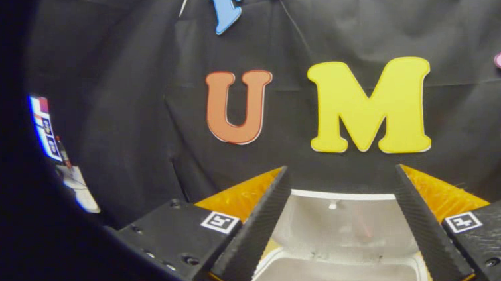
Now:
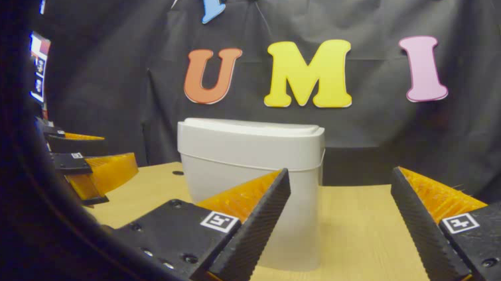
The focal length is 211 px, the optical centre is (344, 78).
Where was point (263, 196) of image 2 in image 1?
on the gripper
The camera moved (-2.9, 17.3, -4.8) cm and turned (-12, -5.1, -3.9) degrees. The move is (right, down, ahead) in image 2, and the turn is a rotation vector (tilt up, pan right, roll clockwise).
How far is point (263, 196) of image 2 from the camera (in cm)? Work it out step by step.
Match in image 1: it moves with the camera, so can't triangulate
Depth by eye ≈ 8.7 cm
